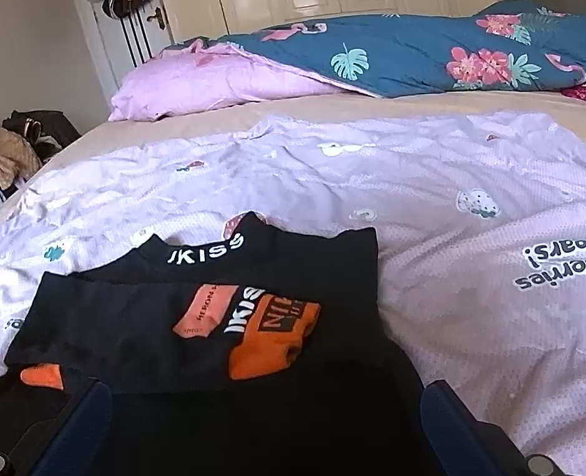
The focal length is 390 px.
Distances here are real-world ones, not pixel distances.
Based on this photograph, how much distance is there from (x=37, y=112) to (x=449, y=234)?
2.543 metres

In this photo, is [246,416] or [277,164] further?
[277,164]

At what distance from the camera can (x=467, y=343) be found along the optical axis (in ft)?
0.887

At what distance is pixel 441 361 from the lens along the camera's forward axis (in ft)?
0.821

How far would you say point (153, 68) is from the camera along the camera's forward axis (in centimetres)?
129.2

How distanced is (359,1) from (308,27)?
61.01 inches

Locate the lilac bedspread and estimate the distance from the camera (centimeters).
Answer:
[550,216], 37.7 centimeters

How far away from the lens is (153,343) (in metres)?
0.319

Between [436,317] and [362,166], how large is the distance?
1.048 feet

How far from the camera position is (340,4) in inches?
90.72

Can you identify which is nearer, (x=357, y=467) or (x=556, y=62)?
(x=357, y=467)

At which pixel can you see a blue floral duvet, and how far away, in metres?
[413, 49], 0.945 metres

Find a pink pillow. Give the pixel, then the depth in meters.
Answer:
(207, 83), 1.199 meters

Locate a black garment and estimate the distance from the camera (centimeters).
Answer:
(244, 460), 20.9 centimeters

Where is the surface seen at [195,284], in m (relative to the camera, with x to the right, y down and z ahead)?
(-0.099, 0.046, 0.380)

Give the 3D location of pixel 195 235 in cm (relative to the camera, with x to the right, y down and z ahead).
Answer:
(-12.8, -0.4, 49.6)

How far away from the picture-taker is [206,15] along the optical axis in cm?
236.9

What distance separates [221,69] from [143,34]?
223.1cm

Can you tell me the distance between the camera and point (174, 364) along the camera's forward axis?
0.293 meters

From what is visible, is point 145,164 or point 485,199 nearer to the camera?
point 485,199

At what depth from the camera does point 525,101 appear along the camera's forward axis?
0.860 meters
